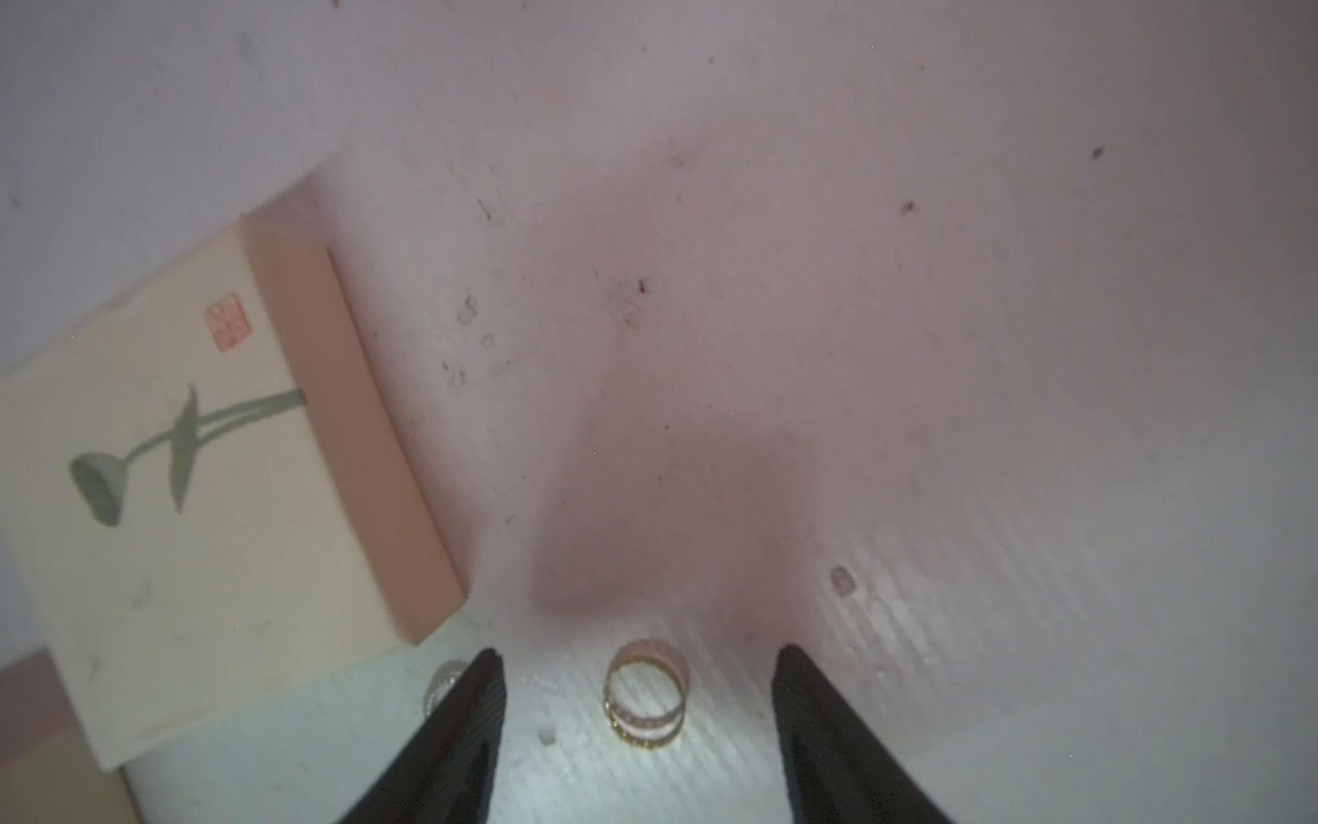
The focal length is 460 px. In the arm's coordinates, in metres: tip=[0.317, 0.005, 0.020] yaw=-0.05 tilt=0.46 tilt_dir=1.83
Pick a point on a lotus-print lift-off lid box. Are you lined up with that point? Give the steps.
Lotus-print lift-off lid box: pixel (217, 524)
Spot straight below the gripper: (653, 631)
Offset right in the picture ≈ -0.092 m
Offset up in the picture ≈ 0.027 m
Picture right, in the arm's axes = (cos(yaw), sin(yaw)) = (cos(-0.05), sin(-0.05)) = (0.999, -0.050)
Picture up, in the arm's axes = (-sin(yaw), cos(yaw)) = (0.050, 0.999)
Move = offset right · picture right + offset up · picture up = -0.092 · (0.999, -0.050) + 0.027 · (0.050, 0.999) = (-0.091, 0.032) m
Goal = tip + move = (0.317, 0.005) + (-0.091, 0.032) = (0.226, 0.037) m
Length of the move = √((-0.091)² + 0.032²) = 0.096 m
Lined up (within 0.02 m)? 0.096 ≥ 0.02, so no
